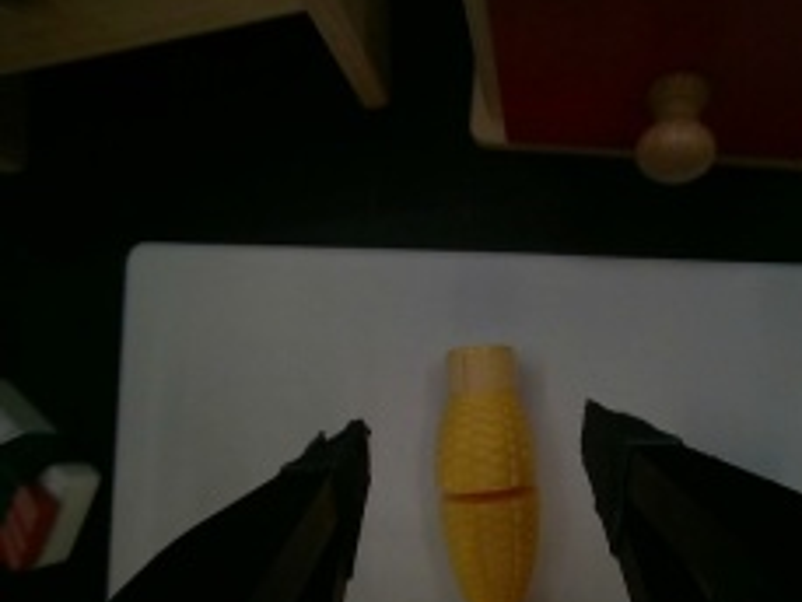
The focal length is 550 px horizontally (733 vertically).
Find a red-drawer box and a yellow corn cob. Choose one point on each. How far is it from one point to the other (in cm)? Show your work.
Red-drawer box: at (583, 50), depth ≈ 17.0 cm
Yellow corn cob: at (488, 470), depth ≈ 19.6 cm
Offset in the image plane ≈ 10.5 cm
Depth offset = 19.6 − 17.0 = 2.6 cm
Total distance = √(offset in the image plane² + depth offset²) = √(10.5² + 2.6²) = 10.8 cm
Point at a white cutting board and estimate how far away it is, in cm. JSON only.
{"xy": [250, 348], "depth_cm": 25.6}
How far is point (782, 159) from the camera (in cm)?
21.7
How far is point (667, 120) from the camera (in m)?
0.172
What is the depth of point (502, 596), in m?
0.200
